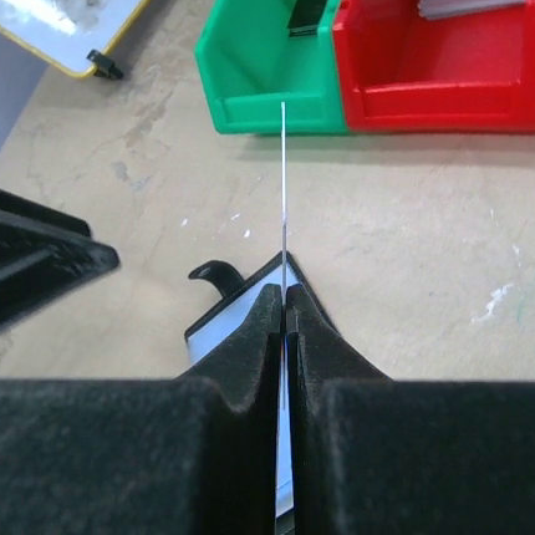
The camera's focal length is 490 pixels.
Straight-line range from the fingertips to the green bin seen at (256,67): 306 millimeters.
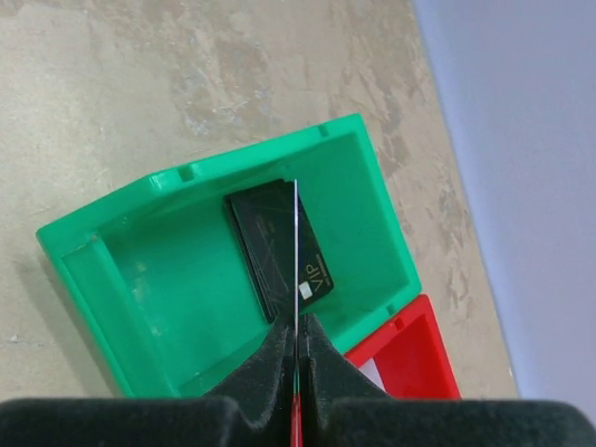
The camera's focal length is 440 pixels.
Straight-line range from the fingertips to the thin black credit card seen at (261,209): 162 millimeters.
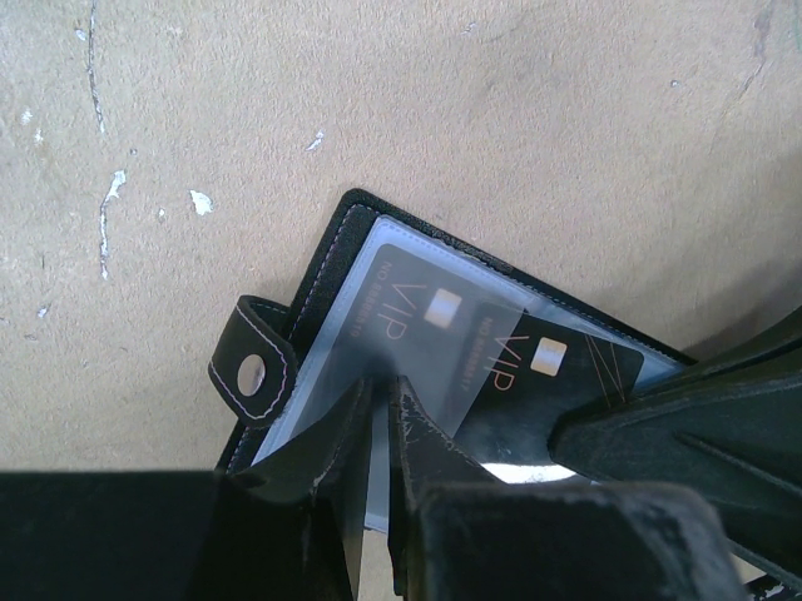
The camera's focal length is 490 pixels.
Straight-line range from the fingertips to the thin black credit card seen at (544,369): 56 millimeters.
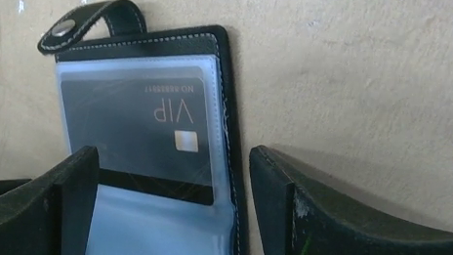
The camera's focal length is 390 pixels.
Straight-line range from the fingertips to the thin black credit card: 27 millimeters.
